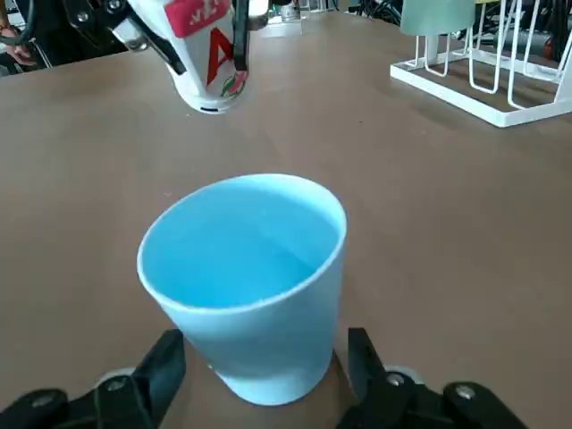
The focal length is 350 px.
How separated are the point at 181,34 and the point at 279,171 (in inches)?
6.69

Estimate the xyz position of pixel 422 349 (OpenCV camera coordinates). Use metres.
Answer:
(0.065, 0.065, 0.167)

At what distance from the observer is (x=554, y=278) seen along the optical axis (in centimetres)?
18.8

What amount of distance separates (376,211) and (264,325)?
6.69 inches

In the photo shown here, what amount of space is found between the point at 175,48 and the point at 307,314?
15.2cm

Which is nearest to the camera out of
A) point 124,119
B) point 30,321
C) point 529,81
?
point 30,321

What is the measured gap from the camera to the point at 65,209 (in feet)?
1.083

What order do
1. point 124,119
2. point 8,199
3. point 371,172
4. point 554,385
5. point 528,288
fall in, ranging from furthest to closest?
point 124,119
point 8,199
point 371,172
point 528,288
point 554,385

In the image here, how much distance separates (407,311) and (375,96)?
1.117 ft

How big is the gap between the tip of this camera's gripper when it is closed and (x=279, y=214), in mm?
56

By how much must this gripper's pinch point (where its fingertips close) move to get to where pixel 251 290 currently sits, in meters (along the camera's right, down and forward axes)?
(-0.009, -0.017, 0.017)

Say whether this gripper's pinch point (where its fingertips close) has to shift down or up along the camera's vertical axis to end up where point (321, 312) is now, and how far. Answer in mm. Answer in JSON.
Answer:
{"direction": "up", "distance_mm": 20}

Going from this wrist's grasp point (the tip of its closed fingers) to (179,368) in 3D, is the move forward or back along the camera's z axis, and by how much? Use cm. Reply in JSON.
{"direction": "back", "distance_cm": 1.9}

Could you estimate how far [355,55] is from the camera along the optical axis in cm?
63.1

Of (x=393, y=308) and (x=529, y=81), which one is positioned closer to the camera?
(x=393, y=308)

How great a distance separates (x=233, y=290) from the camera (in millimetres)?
171

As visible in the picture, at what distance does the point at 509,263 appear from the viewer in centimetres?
20.0

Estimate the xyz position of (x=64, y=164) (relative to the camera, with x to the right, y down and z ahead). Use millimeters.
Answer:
(-273, -64, 421)

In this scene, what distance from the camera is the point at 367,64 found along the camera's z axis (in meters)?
0.572

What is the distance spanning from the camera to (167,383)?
0.124 meters

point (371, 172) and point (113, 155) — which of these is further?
point (113, 155)

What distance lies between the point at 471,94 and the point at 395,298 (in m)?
0.298

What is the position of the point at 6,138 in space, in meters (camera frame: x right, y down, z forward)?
(-0.441, -0.123, 0.540)

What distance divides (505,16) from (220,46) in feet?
1.091

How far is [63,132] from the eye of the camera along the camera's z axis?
52.1 cm

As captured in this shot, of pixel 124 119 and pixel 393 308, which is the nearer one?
pixel 393 308

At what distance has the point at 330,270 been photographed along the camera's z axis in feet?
0.380
